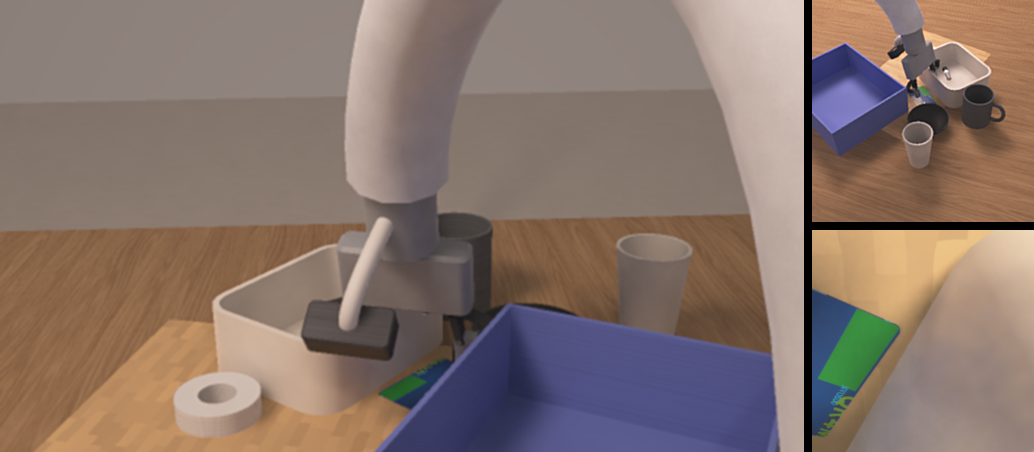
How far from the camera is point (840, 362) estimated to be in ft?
0.396

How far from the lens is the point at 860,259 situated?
0.092m

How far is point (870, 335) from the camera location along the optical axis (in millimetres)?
112

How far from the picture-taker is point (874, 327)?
0.360ft

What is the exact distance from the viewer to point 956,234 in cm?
9.0
